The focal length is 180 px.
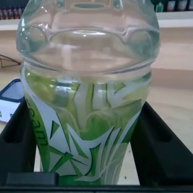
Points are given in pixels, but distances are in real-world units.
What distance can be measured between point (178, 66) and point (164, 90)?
146 millimetres

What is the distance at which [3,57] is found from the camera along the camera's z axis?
0.77 meters

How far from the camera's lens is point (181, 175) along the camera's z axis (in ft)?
0.23

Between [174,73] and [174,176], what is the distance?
1.823 ft

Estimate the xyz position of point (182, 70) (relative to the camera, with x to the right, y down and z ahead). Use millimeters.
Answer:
(259, -79, 586)

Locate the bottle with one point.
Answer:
(85,107)

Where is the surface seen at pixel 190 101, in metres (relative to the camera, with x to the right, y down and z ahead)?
(0.221, 0.012, 0.456)

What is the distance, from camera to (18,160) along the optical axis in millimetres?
68

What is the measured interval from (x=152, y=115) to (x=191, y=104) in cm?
39.4

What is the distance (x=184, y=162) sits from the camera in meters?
0.07

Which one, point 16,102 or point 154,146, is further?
point 16,102

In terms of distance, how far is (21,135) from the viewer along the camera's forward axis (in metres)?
0.08

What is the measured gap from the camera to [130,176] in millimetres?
297

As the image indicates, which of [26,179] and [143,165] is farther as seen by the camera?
[143,165]

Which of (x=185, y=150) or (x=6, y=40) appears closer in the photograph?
(x=185, y=150)

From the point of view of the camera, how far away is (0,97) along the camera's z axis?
15.05 inches

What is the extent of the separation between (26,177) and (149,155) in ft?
0.18

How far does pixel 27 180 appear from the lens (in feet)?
0.19
